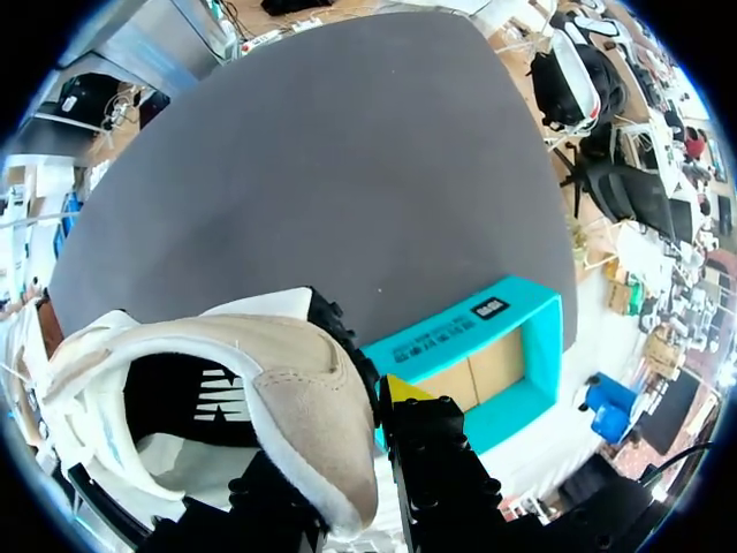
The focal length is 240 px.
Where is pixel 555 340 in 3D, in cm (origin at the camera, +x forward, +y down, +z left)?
(34.3, 10.8, -35.2)

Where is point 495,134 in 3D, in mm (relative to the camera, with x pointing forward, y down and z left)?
(370, -296, -258)

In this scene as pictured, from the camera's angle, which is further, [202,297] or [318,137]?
[202,297]

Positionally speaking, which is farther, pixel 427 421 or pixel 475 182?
pixel 475 182

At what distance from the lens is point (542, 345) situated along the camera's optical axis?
0.39 meters

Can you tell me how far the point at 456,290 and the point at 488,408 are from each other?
0.32 metres

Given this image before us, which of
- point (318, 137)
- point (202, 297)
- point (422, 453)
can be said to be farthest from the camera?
point (202, 297)

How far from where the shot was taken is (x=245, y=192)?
1.161 ft

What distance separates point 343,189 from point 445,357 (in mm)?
298

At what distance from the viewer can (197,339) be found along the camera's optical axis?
77 mm

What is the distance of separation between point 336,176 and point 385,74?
231mm

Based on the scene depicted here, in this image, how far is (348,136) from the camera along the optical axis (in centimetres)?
35.2

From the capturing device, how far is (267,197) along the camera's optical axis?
1.184ft

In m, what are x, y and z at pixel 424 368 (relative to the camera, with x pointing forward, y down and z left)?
(0.314, 0.118, -0.080)

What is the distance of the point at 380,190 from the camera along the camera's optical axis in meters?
0.38

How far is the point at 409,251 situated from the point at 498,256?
186mm

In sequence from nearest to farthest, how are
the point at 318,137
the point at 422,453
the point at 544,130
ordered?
the point at 422,453 → the point at 318,137 → the point at 544,130

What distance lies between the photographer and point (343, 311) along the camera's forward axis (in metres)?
0.42

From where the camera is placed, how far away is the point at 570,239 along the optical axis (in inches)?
17.37

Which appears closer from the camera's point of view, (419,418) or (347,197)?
(419,418)

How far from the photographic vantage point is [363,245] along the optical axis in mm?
396

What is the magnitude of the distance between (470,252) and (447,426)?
0.40 meters
